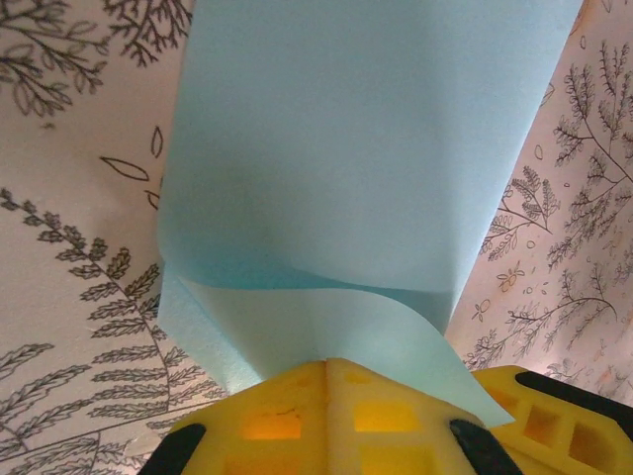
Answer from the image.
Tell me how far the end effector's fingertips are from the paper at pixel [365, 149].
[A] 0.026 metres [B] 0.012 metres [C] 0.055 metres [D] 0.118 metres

C

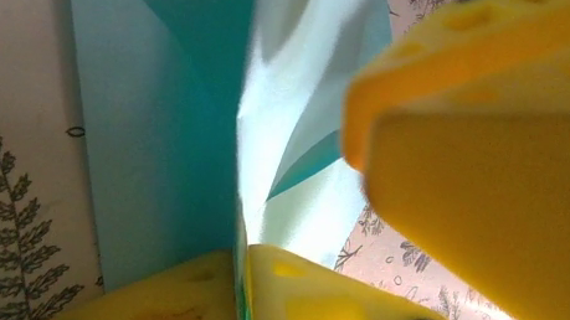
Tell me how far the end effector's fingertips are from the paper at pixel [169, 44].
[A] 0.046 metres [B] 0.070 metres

A

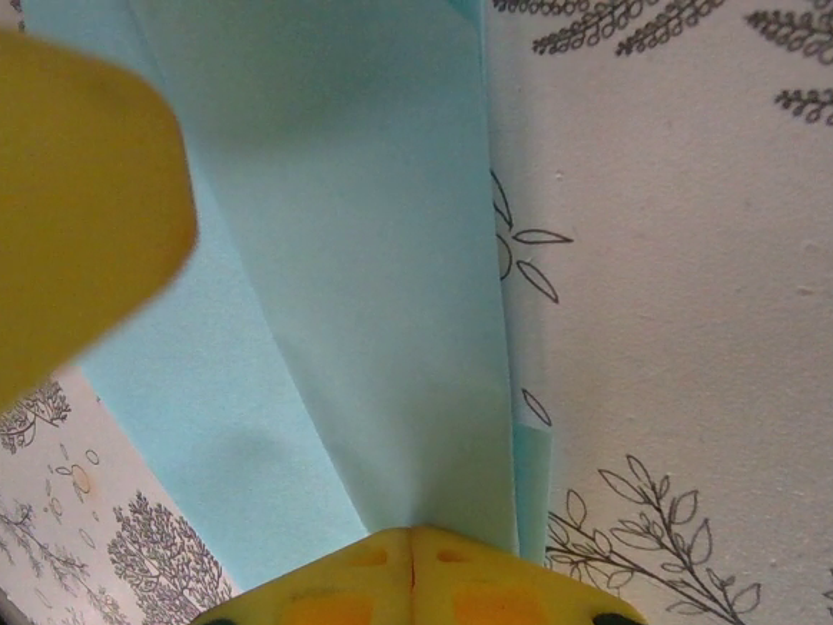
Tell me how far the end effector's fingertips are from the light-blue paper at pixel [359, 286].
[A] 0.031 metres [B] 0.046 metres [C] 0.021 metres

B

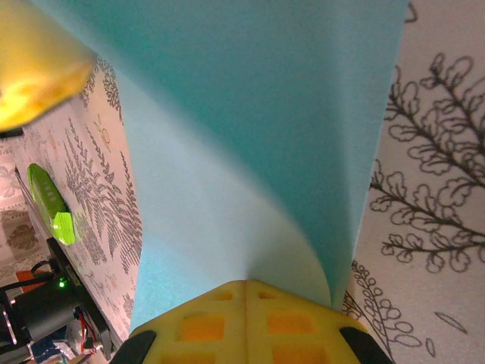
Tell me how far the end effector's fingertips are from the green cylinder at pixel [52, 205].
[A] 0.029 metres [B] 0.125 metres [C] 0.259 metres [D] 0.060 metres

C

